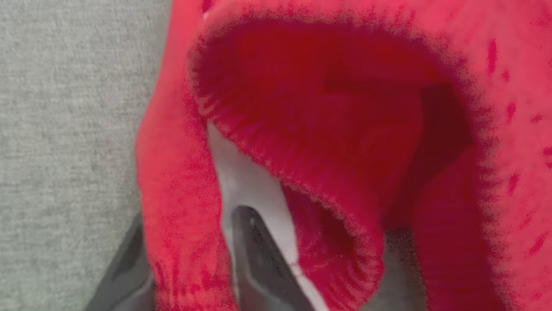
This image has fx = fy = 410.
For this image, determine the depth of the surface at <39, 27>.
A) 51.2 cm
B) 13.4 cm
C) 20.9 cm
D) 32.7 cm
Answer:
B) 13.4 cm
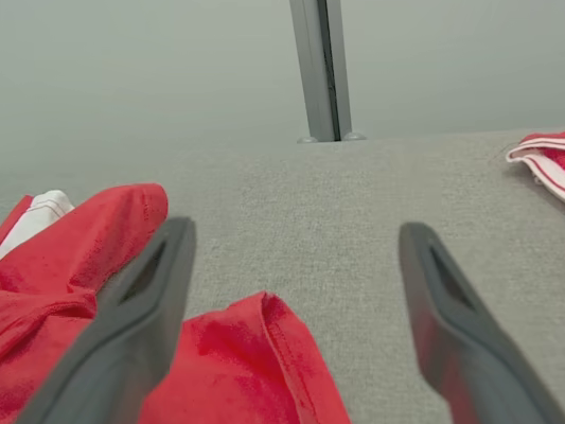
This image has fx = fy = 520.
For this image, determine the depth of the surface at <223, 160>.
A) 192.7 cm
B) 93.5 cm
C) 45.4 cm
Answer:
C) 45.4 cm
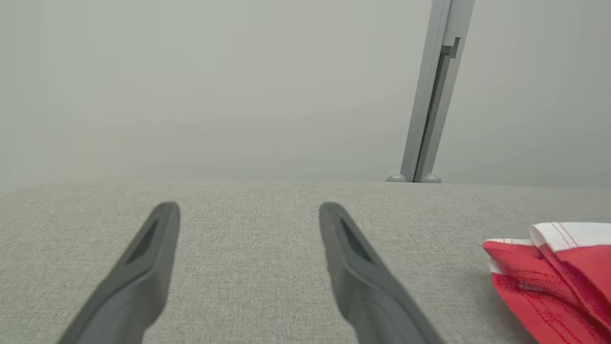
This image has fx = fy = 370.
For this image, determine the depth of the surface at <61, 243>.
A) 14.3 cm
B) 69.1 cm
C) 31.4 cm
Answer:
C) 31.4 cm
